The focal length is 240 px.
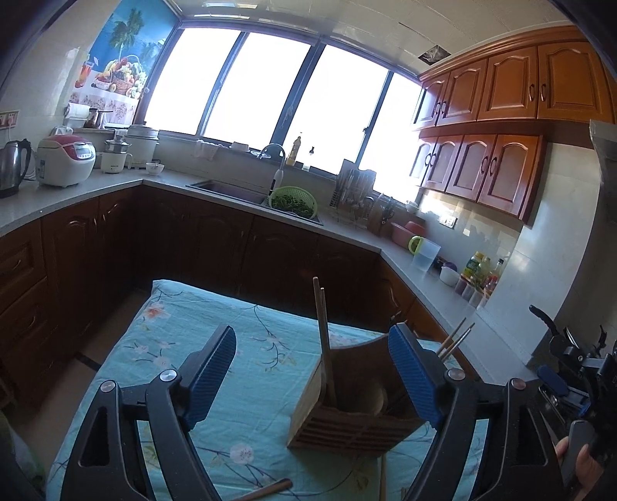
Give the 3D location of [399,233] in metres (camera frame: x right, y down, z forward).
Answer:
(0.654, -0.184, 1.630)

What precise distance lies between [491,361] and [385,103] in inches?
73.19

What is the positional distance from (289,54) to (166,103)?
3.318 feet

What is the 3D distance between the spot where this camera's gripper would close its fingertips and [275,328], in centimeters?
33.1

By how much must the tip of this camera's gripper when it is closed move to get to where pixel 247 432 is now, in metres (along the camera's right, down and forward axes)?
(-0.069, 0.170, 0.100)

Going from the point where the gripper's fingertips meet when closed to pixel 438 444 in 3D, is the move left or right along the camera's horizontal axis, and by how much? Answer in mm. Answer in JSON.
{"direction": "right", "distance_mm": 36}

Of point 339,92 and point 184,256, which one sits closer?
point 184,256

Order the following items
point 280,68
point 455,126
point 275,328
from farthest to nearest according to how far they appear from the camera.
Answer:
1. point 280,68
2. point 455,126
3. point 275,328

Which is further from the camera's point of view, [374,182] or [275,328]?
[374,182]

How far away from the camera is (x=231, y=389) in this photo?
28.6 centimetres

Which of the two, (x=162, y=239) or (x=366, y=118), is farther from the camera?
(x=366, y=118)

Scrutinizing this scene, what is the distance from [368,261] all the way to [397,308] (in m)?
0.34

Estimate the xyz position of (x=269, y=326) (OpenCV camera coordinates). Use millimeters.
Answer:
(-69, 125, 442)

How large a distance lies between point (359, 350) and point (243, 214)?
41.39 inches

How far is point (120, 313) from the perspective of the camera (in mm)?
1074

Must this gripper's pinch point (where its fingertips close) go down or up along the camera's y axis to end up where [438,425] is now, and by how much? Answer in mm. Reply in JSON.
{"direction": "down", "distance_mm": 19}

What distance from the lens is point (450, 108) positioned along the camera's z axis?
1129mm

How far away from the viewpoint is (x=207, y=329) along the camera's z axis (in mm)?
378

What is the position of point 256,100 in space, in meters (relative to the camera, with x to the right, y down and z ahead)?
(-0.363, -1.146, 1.472)

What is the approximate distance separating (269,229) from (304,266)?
0.876ft

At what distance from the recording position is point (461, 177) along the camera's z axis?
1157 mm

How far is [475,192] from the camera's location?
3.377 feet

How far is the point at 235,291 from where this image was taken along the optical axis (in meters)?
1.29

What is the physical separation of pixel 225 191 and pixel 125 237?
27.89 inches

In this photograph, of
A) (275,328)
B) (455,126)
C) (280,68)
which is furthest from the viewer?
(280,68)

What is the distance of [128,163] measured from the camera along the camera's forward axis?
3.725 feet

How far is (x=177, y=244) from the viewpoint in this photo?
1.16m
